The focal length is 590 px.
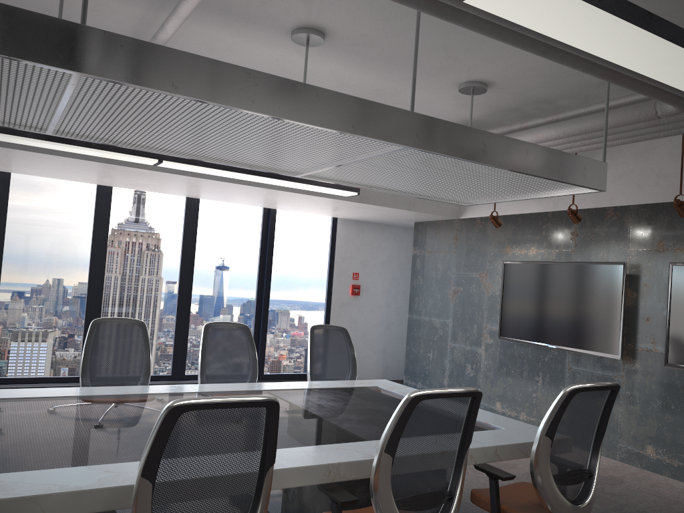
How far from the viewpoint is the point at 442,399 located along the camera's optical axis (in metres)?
2.47

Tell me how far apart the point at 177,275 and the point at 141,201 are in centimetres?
110

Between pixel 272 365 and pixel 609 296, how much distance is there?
15.8 feet

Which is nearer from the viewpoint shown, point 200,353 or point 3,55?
point 3,55

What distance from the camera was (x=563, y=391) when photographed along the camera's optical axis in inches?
112

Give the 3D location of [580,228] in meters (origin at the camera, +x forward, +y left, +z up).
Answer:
(6.43, -2.59, 0.31)

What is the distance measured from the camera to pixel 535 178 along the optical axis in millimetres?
3809

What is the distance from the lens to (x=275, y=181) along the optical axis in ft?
18.2

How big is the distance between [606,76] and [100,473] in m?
3.19

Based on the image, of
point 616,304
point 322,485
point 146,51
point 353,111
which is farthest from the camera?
point 616,304

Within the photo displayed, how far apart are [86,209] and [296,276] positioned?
3.07 meters

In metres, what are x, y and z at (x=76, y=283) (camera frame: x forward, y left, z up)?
(7.44, 3.33, -0.34)

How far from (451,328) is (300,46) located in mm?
4701

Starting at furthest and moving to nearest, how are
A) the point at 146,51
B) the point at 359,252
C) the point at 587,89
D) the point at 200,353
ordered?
the point at 359,252, the point at 587,89, the point at 200,353, the point at 146,51

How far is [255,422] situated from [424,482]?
0.91 m

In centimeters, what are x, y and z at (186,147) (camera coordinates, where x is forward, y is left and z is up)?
(367, 97, 67)

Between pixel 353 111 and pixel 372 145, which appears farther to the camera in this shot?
pixel 372 145

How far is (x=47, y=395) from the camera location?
3.56 m

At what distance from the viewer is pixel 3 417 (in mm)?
3007

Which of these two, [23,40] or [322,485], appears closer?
[23,40]

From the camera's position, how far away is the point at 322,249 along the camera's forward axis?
918 centimetres

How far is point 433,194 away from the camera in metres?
4.75

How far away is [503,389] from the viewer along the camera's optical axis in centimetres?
717
